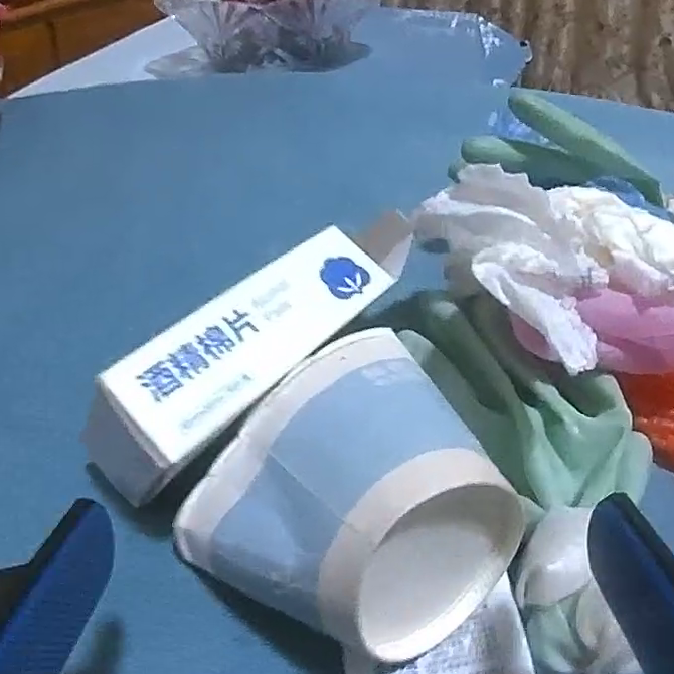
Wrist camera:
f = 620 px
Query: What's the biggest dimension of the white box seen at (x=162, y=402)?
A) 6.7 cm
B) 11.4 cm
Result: B
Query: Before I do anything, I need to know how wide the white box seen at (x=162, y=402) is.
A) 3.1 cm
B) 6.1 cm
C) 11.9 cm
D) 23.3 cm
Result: A
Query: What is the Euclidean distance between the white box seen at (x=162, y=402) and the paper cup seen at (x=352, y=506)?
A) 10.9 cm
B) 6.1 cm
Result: B
